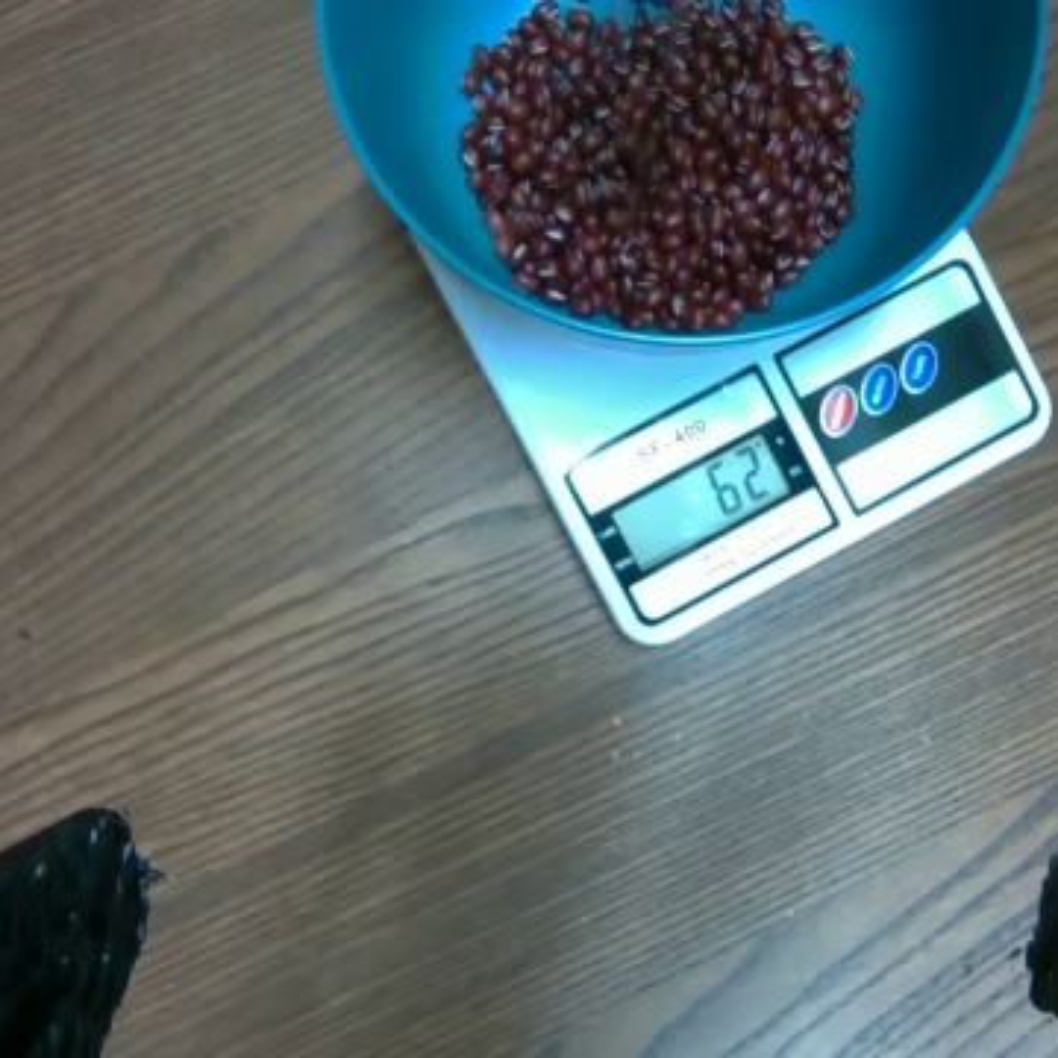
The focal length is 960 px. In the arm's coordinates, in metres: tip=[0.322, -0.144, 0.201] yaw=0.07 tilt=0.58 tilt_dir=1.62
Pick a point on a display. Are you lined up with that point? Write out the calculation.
Display: at (700, 486)
Spot straight below the gripper: (598, 719)
Offset right in the image ≈ 0.030 m
Offset up in the image ≈ 0.071 m
Image right, in the arm's axes = (cos(yaw), sin(yaw)) = (cos(0.07), sin(0.07)) = (0.998, 0.070)
Image up, in the arm's axes = (-sin(yaw), cos(yaw)) = (-0.070, 0.998)
Move = offset right × image right + offset up × image up = 0.030 × (0.998, 0.070) + 0.071 × (-0.070, 0.998) = (0.025, 0.073) m
New position = tip + move = (0.322, -0.144) + (0.025, 0.073) = (0.347, -0.071) m
Length of the move = √(0.025² + 0.073²) = 0.077 m
Lined up (within 0.02 m)? 0.077 ≥ 0.02, so no
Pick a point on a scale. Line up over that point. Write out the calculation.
Scale: at (936, 365)
Spot straight below the gripper: (598, 719)
Offset right in the image ≈ 0.103 m
Offset up in the image ≈ 0.109 m
Image right, in the arm's axes = (cos(yaw), sin(yaw)) = (cos(0.07), sin(0.07)) = (0.998, 0.070)
Image up, in the arm's axes = (-sin(yaw), cos(yaw)) = (-0.070, 0.998)
Move = offset right × image right + offset up × image up = 0.103 × (0.998, 0.070) + 0.109 × (-0.070, 0.998) = (0.095, 0.116) m
New position = tip + move = (0.322, -0.144) + (0.095, 0.116) = (0.417, -0.028) m
Length of the move = √(0.095² + 0.116²) = 0.150 m
Lined up before moving (within 0.02 m)? 0.150 ≥ 0.02, so no
